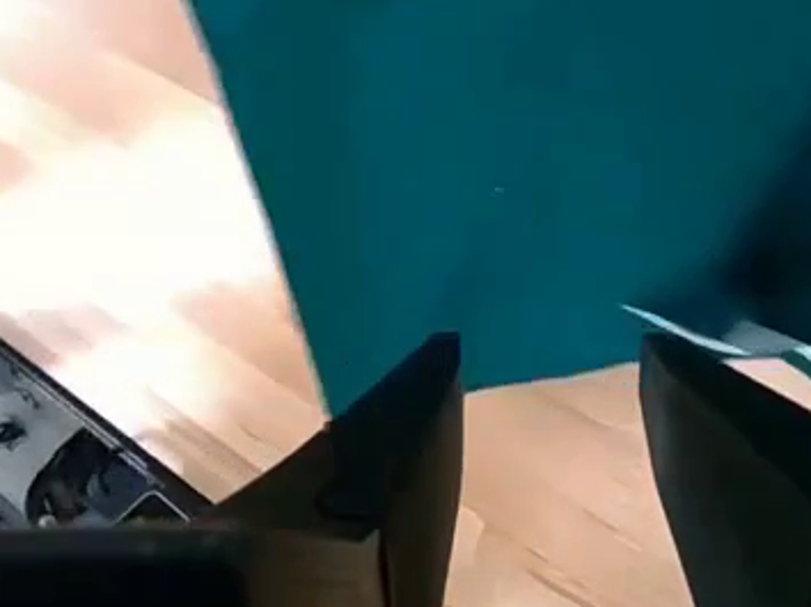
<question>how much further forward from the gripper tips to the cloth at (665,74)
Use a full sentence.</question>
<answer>Looking down the gripper's axis, the fingertips are behind the cloth at (665,74) by 5.9 centimeters.</answer>
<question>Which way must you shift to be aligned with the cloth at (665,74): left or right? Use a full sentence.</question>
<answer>To grasp the cloth at (665,74), the jaws have to slide right.</answer>
